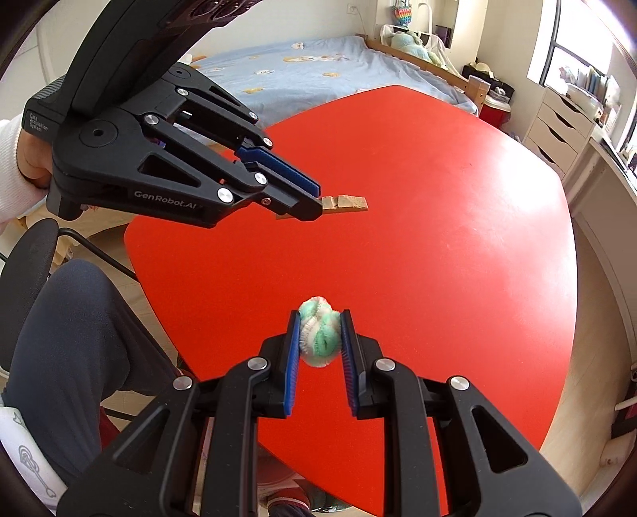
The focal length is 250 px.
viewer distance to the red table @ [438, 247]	230 millimetres
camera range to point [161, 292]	195 millimetres
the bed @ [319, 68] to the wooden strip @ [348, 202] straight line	1028 millimetres
